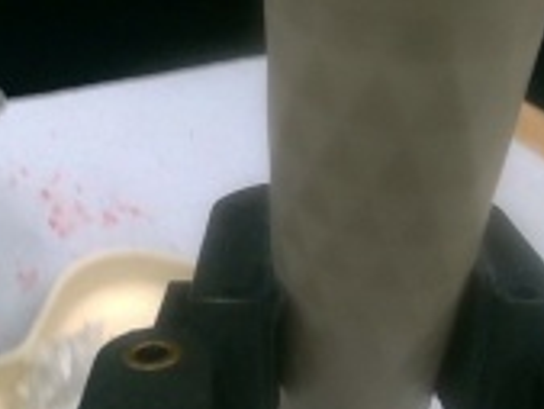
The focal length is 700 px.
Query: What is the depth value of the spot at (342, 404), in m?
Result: 0.087
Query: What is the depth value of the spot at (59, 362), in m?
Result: 0.261
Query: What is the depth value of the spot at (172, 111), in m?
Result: 0.443
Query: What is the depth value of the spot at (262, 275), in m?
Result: 0.081
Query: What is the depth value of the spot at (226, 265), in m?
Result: 0.084
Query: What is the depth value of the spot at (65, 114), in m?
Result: 0.422
